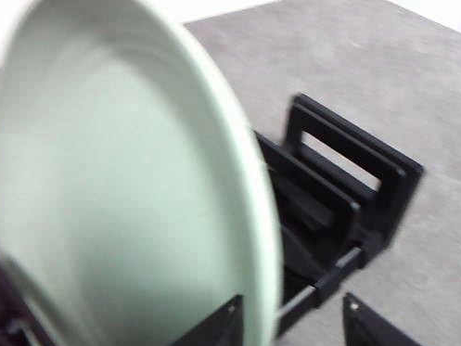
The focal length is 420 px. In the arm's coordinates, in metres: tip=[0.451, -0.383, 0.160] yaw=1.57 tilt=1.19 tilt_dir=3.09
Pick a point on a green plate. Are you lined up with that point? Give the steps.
Green plate: pixel (110, 185)
Where the gripper would land if lowered vertically: below the picture
Offset right in the picture ≈ -0.081 m
Offset up in the picture ≈ 0.073 m
Picture right, in the arm's axes = (cos(yaw), sin(yaw)) = (cos(1.57), sin(1.57)) = (0.001, 1.000)
Picture up, in the arm's axes = (-sin(yaw), cos(yaw)) = (-1.000, 0.001)
Move = offset right × picture right + offset up × picture up = -0.081 × (0.001, 1.000) + 0.073 × (-1.000, 0.001) = (-0.073, -0.081) m
Target = tip + move = (0.451, -0.383) + (-0.073, -0.081) = (0.378, -0.464) m
Distance to move = √((-0.073)² + (-0.081)²) = 0.109 m
Lined up (within 0.02 m)? 0.109 ≥ 0.02, so no
